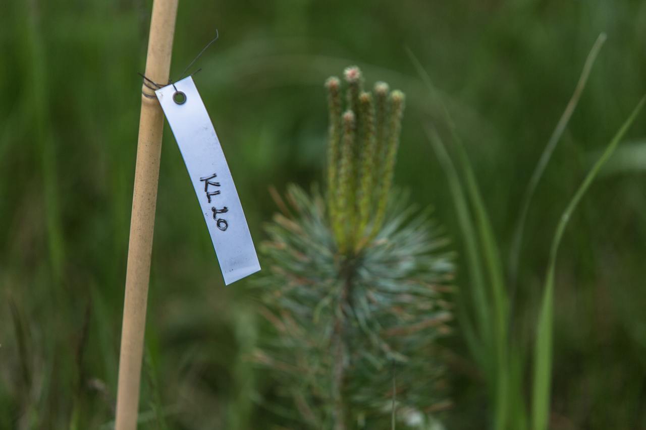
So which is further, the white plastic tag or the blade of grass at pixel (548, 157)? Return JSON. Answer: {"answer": "blade of grass"}
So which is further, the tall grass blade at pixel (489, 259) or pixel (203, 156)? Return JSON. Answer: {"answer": "tall grass blade at pixel (489, 259)"}
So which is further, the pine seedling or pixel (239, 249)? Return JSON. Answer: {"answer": "pine seedling"}
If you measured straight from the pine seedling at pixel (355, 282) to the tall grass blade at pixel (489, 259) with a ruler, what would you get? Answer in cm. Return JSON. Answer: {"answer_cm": 8.3}
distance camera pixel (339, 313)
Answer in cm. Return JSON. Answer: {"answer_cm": 54.3}
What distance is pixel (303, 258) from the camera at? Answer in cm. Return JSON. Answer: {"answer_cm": 55.1}
